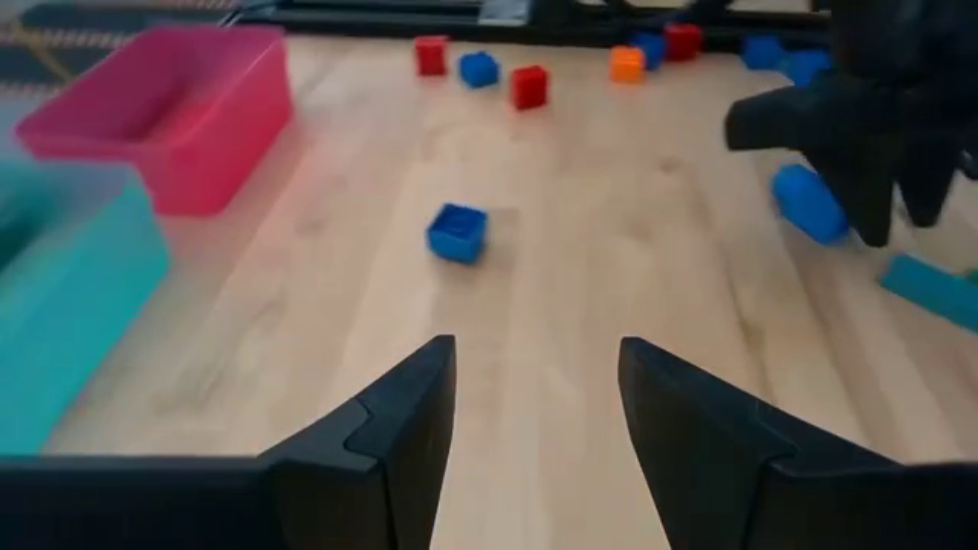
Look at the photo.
> Give me the width of the blue cube at (456, 231), please. (Unit: centimeters)
4 centimeters
